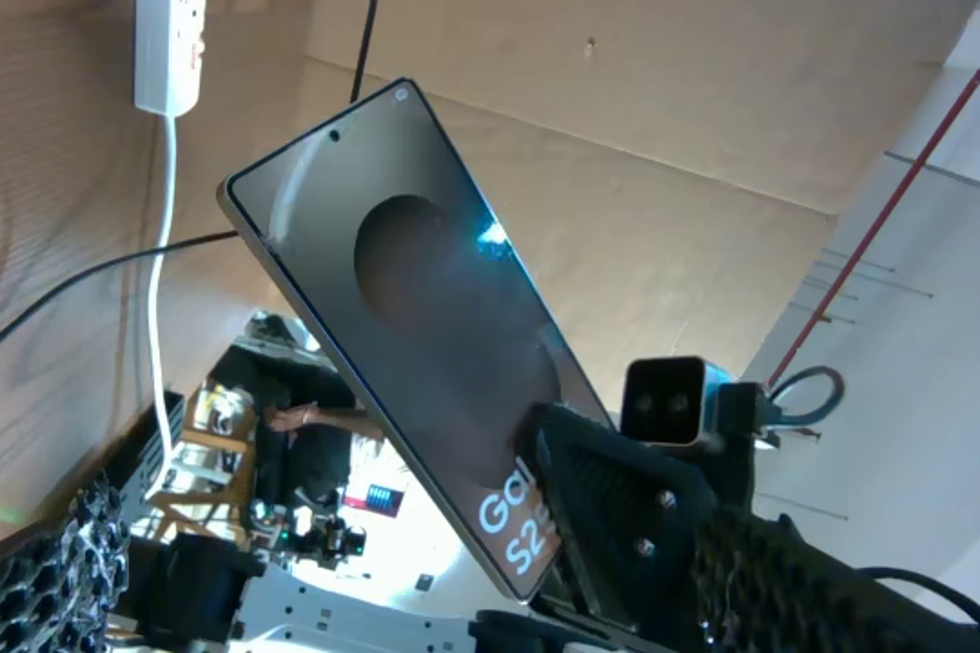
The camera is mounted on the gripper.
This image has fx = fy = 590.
**What's the left-right and up-down distance between where the gripper is pointing and the narrow white plastic power strip at 169,53? Measure in centimeters.**
For a straight-on approach to the narrow white plastic power strip at 169,53, shift the end effector 17.4 centimetres to the left and 6.4 centimetres up.

**Distance from the jaw tips to the narrow white plastic power strip at 169,53 along the approach axis? Measure in centimeters.**
To be level with the narrow white plastic power strip at 169,53, the gripper must still advance 37.1 centimetres.

